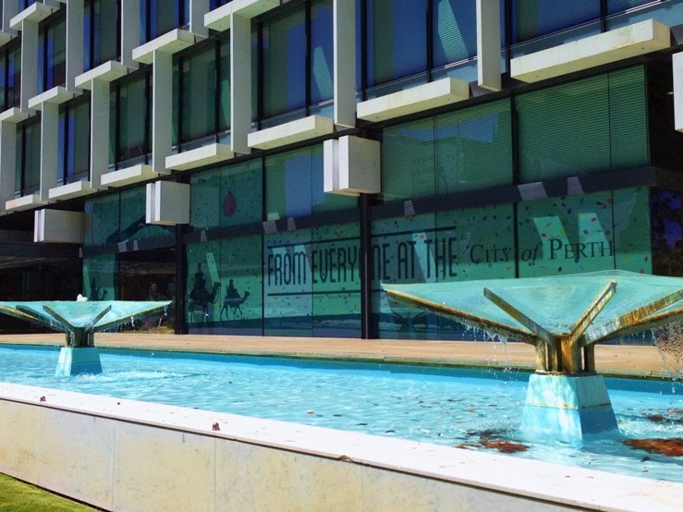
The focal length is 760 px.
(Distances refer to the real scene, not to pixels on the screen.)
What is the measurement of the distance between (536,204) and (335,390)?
7895 millimetres

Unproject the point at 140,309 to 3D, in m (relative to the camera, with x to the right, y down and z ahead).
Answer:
(-3.38, 0.90, 12.81)

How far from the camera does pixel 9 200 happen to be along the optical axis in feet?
103

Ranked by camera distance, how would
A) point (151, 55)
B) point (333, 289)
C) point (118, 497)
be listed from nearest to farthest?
point (118, 497) < point (333, 289) < point (151, 55)

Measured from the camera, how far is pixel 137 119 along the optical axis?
88.0ft

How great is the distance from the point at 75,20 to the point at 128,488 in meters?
27.8

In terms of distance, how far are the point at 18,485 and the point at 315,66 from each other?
17.4 meters

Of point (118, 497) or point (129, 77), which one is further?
point (129, 77)

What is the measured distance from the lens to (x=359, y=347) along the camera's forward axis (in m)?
14.8

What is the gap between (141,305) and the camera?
12901 mm

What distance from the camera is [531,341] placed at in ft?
20.2

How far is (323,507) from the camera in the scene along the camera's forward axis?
3323mm

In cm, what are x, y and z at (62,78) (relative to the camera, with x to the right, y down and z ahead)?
(-1110, -708, 3010)

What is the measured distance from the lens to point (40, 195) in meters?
29.1

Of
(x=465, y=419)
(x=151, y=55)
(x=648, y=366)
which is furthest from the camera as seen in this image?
(x=151, y=55)

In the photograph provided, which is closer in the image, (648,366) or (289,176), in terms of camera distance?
(648,366)

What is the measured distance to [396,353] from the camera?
1224cm

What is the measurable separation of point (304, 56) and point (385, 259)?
20.9ft

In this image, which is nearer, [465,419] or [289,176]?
[465,419]

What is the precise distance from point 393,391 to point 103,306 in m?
5.33

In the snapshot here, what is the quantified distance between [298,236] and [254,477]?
17.8 metres

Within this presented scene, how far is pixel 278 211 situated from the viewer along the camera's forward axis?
72.4 feet

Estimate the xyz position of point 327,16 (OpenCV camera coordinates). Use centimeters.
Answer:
(-38, -647, 2062)
